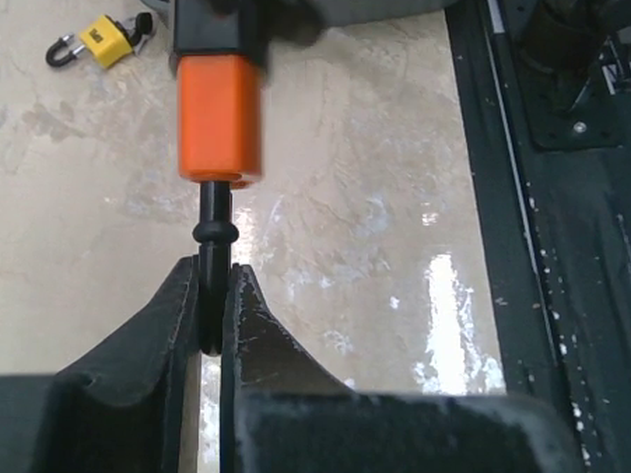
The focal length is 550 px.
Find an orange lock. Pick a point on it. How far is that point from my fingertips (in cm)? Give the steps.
Where the fingertips would meet: at (216, 275), depth: about 14.8 cm
Orange lock: at (220, 128), depth: about 11.6 cm
Ahead = object depth - fingertip depth = 11.6 - 14.8 = -3.2 cm
Right of the fingertips: about 0.3 cm
Down from the fingertips: about -3.6 cm
Straight-line distance = sqrt(ahead^2 + right^2 + down^2) = sqrt((-3.2)^2 + 0.3^2 + (-3.6)^2) = 4.8 cm
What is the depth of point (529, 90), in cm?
46.9
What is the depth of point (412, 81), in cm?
50.1
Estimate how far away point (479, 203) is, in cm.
44.0
